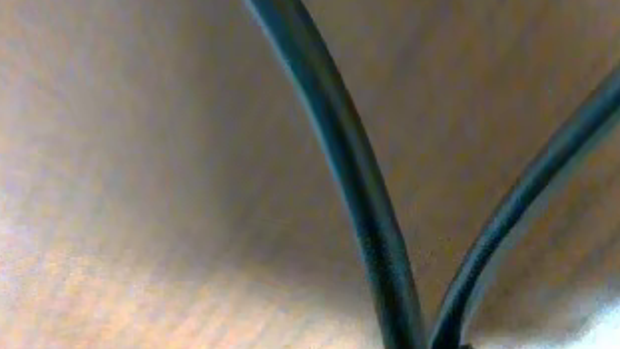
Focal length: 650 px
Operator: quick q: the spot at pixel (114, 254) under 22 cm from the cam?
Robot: yes
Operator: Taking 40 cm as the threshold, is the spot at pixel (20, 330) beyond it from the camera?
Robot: no
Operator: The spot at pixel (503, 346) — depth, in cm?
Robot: 10.4 cm
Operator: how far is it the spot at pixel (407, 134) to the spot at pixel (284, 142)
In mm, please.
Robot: 22 mm
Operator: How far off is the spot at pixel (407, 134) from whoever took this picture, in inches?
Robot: 4.0 in
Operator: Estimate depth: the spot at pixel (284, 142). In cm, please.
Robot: 11.0 cm
